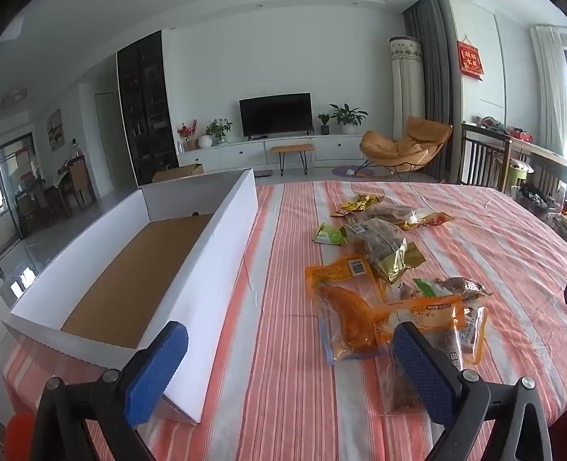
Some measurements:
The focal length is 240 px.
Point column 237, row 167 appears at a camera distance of 113.4 in.
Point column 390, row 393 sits 6.6 in from the camera.
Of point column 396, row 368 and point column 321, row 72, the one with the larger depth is point column 321, row 72.
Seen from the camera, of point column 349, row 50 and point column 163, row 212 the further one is point column 349, row 50.
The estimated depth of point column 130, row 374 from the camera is 2.3 in.
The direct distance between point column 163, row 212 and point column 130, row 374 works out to 23.2 in.
